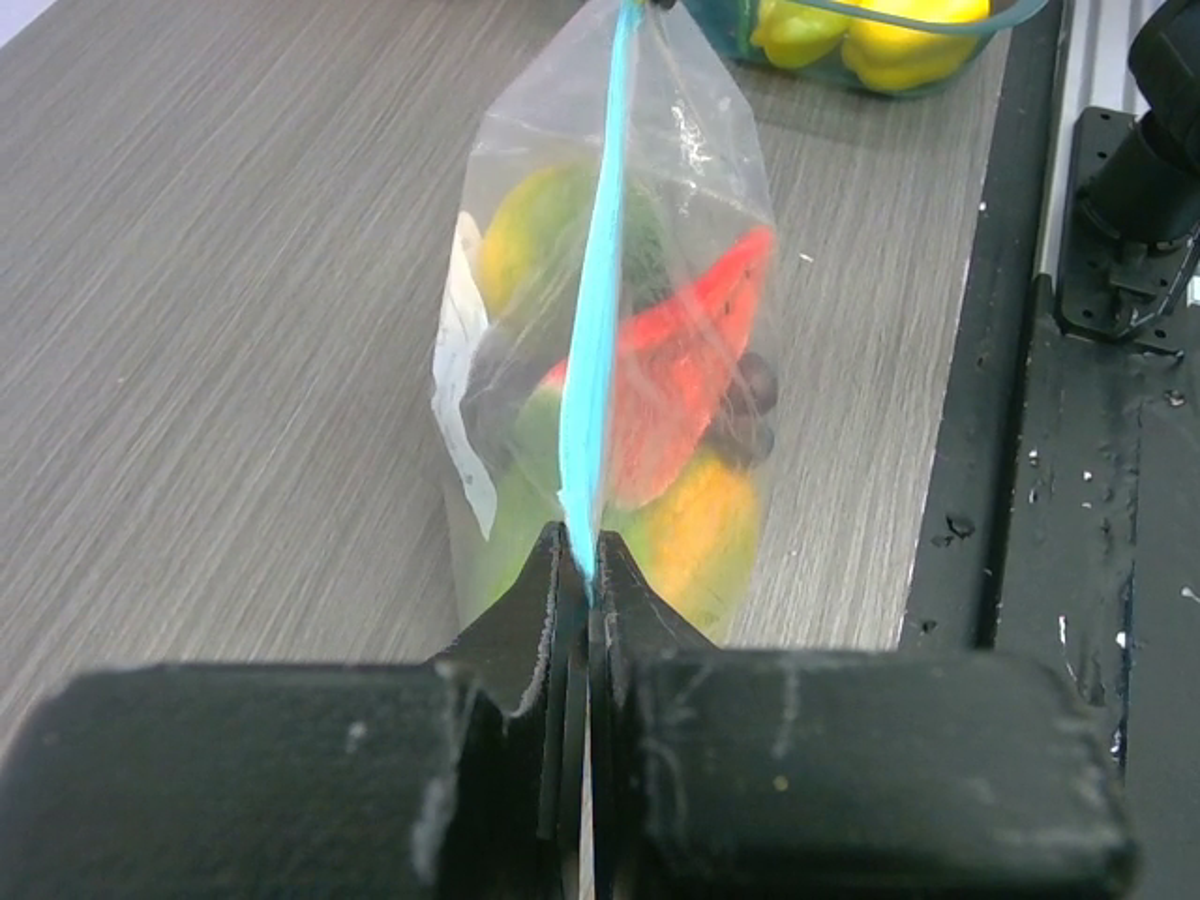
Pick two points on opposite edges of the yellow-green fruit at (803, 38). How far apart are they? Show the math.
Real size: about 5.6 cm
Endpoints: (756, 28), (837, 46)
Size in the image = sqrt((837 - 756)^2 + (46 - 28)^2) = 83 px
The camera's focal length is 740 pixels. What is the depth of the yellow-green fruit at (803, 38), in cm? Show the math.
Depth = focal length * real size / size in the image = 740 * 5.6 / 83 = 49.9 cm
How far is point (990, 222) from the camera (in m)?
0.475
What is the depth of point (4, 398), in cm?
40.4
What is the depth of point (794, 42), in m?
0.498
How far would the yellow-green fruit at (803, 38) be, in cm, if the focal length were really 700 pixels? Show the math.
Depth = focal length * real size / size in the image = 700 * 5.6 / 83 = 47.2 cm
